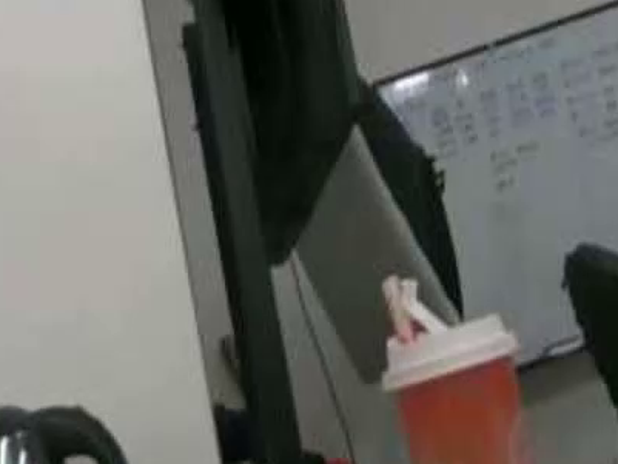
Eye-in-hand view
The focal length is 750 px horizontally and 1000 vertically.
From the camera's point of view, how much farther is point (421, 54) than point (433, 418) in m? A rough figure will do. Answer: 2.4
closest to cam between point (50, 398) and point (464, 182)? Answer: point (50, 398)
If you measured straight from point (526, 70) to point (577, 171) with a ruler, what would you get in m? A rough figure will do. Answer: 0.3
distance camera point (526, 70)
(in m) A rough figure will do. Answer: 3.0
